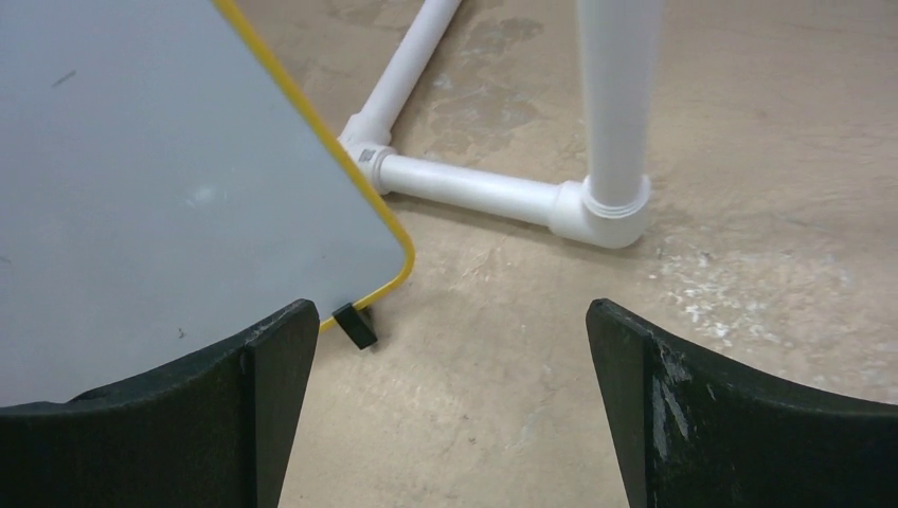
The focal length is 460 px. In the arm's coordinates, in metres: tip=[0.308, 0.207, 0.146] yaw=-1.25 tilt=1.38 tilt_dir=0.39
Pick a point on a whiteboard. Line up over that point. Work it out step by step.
Whiteboard: at (195, 212)
Going straight down, the gripper lands at: (529, 422)
Offset right in the picture ~ -0.129 m
Offset up in the picture ~ 0.080 m
Picture right, in the arm's axes = (cos(yaw), sin(yaw)) = (cos(-1.25), sin(-1.25)) = (0.315, -0.949)
Picture up, in the arm's axes = (-sin(yaw), cos(yaw)) = (0.949, 0.315)
Move = offset right * picture right + offset up * picture up = -0.129 * (0.315, -0.949) + 0.080 * (0.949, 0.315) = (0.035, 0.148) m
Goal = tip + move = (0.308, 0.207) + (0.035, 0.148) = (0.343, 0.355) m
Distance to move = sqrt(0.035**2 + 0.148**2) = 0.152 m
Lined up before moving (within 0.02 m)? 0.152 >= 0.02, so no
